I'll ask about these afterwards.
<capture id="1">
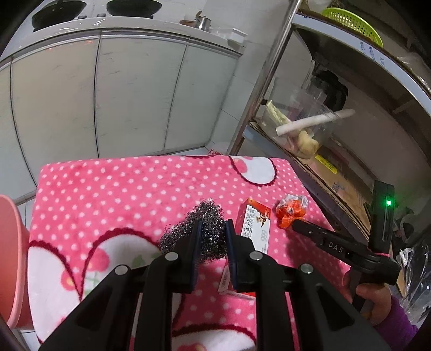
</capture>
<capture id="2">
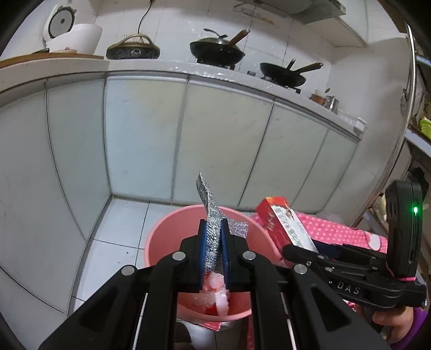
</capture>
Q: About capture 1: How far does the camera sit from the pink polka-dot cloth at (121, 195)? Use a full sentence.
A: The estimated depth of the pink polka-dot cloth at (121, 195) from the camera is 19.6 cm.
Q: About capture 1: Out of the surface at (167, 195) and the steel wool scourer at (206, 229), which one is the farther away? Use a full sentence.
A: Of the surface at (167, 195) and the steel wool scourer at (206, 229), the one with the larger depth is the surface at (167, 195).
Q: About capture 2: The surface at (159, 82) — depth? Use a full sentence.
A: The surface at (159, 82) has a depth from the camera of 56.6 cm.
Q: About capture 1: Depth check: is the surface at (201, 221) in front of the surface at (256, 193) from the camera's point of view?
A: yes
